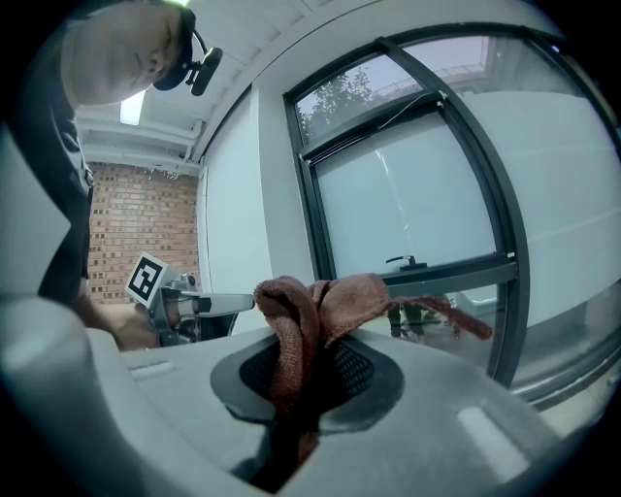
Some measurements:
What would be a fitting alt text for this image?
A fisheye view from a gripper holding a cloth in a room with a large framed window.
The spot at pixel (386, 222) and the spot at pixel (324, 229): which is further from the camera?
spot at pixel (324, 229)
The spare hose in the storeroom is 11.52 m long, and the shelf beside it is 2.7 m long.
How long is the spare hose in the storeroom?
The spare hose is 11.52 m long.
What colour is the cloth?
Reddish brown
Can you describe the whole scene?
A wide fisheye view shows a soft cloth held at a gripper in the foreground, with large dark-framed windows on the right. On the left, a person leans in near a device carrying a black-and-white square marker. A brick wall and a white ceiling with a bright light are in the background.
Depth to the pane near (408, 203), please. In cm, please.
58.4
Between the spot at pixel (312, 204) and the spot at pixel (421, 259), which is nearer the lens?
spot at pixel (421, 259)
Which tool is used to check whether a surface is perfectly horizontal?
A spirit level
depth of the spot at pixel (307, 236)
In cm, please.
77.0
